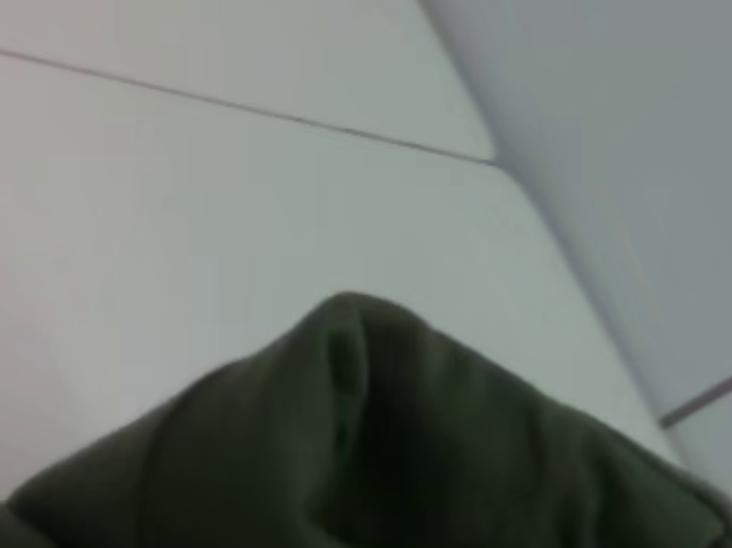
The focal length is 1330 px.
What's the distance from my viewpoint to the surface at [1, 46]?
0.462 m
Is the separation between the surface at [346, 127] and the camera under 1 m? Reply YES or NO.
YES
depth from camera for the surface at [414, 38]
0.794 m
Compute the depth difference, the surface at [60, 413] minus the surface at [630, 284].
-0.388 m
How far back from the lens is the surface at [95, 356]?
0.406 m
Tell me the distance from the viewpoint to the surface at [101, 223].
0.447 m
